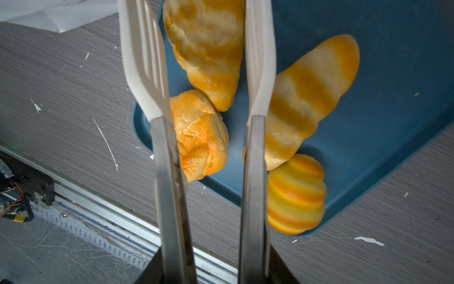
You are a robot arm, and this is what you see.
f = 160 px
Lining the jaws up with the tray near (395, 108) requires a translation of 0.167 m right and 0.048 m up.
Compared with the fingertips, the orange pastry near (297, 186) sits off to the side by 0.079 m right.
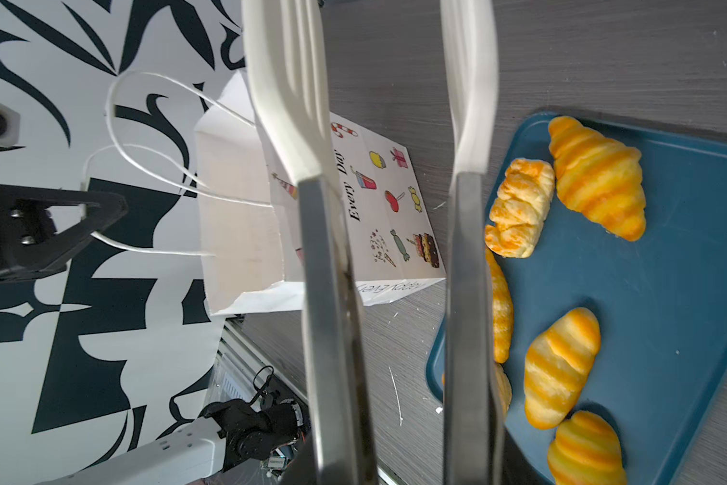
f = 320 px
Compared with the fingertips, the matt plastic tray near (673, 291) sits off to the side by 0.264 m right.
